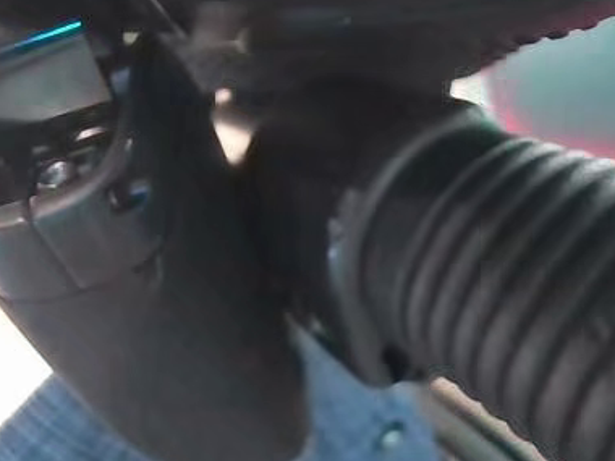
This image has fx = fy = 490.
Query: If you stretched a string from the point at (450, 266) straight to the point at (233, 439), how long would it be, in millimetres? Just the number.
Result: 57
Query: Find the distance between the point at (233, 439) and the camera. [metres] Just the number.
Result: 0.092
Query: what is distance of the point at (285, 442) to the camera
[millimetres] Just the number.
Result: 98
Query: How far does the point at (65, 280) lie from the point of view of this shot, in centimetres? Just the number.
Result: 6.1
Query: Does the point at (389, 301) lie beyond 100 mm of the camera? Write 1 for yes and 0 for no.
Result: 0
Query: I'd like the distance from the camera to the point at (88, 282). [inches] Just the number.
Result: 2.5
